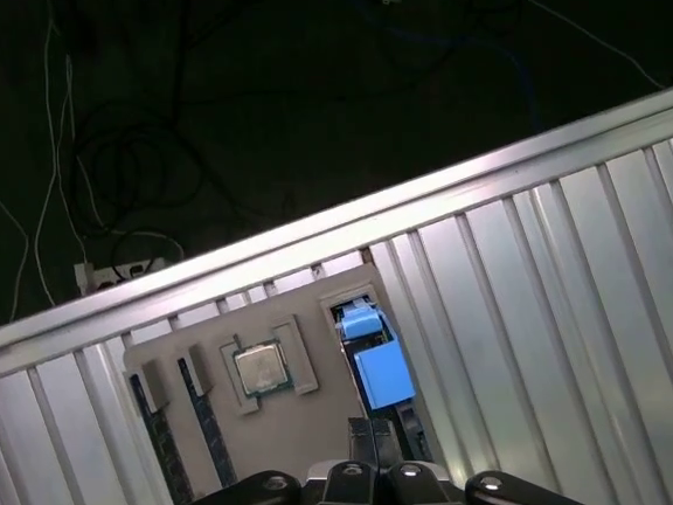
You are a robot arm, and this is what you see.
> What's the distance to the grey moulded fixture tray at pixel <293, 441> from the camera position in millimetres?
351 mm.
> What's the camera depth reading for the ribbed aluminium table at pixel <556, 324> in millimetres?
359 mm.
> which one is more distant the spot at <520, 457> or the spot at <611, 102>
The spot at <611, 102>.
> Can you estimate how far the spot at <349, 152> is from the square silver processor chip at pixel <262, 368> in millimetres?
930 mm.
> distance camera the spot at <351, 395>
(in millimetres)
351 mm.
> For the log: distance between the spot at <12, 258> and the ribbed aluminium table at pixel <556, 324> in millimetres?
1344 mm.
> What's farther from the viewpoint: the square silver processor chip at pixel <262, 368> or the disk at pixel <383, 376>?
The square silver processor chip.
